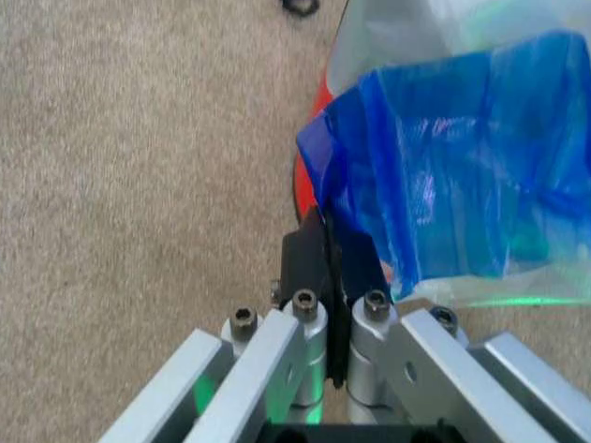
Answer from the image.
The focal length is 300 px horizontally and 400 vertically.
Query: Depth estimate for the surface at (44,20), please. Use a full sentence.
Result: The surface at (44,20) sits 321 millimeters from the camera.
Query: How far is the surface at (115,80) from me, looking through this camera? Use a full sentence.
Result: The camera sees the surface at (115,80) at a depth of 329 millimeters.
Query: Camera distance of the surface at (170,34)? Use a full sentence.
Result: The distance from the camera to the surface at (170,34) comes out to 356 millimeters.
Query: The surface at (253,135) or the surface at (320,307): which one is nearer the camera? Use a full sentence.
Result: In the comparison between the surface at (253,135) and the surface at (320,307), the closer to the camera is the surface at (320,307).
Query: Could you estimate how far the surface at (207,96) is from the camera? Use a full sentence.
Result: The estimated depth of the surface at (207,96) from the camera is 355 millimeters.
